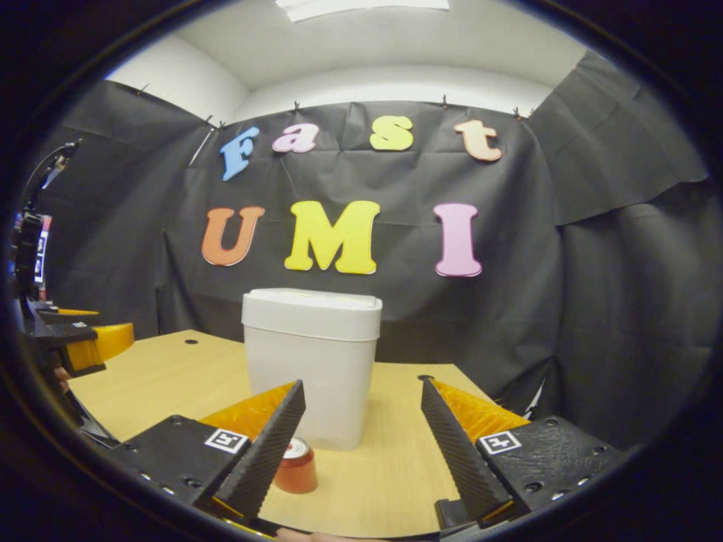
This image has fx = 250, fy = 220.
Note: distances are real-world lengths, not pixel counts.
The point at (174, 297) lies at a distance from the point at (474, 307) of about 134.9 centimeters.
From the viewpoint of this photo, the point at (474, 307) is 77.9 centimeters away.
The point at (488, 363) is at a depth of 74.0 centimeters.
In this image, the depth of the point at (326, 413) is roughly 29.9 centimeters.
